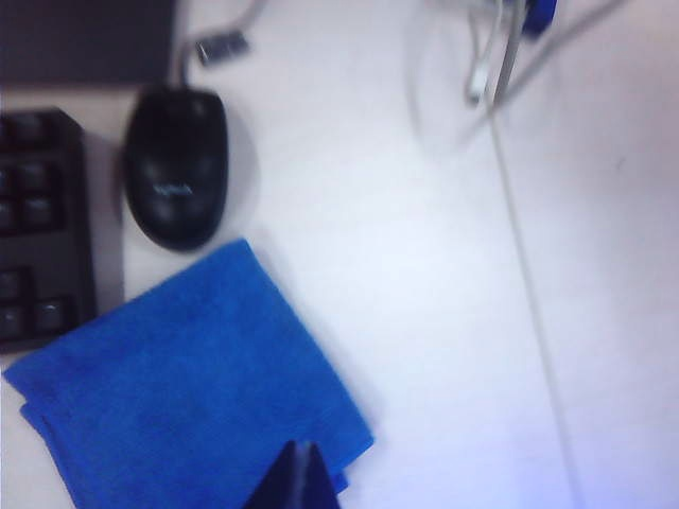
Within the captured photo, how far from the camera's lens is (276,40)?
354 mm

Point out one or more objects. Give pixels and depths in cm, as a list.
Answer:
- black keyboard (41,227): 26.5 cm
- black mouse (177,165): 28.4 cm
- rag (186,387): 27.4 cm

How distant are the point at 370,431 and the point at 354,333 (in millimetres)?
60

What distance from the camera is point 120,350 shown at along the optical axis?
0.268m

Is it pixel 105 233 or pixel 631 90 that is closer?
pixel 105 233

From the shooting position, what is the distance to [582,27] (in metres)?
0.401

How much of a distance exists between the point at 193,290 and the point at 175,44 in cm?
18.1

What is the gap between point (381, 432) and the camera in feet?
0.975

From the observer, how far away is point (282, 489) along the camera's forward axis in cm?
8.2

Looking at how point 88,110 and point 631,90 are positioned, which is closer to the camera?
point 88,110

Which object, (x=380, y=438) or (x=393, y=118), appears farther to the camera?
(x=393, y=118)

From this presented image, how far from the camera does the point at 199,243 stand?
0.966 feet

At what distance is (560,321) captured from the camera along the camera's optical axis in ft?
1.091

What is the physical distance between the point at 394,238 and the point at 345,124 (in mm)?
90

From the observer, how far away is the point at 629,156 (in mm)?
376

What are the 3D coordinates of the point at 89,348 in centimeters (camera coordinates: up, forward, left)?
(-5.0, 26.2, 14.0)

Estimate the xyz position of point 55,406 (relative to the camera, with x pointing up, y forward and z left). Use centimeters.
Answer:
(-8.0, 25.7, 15.6)

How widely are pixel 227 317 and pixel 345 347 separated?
76mm
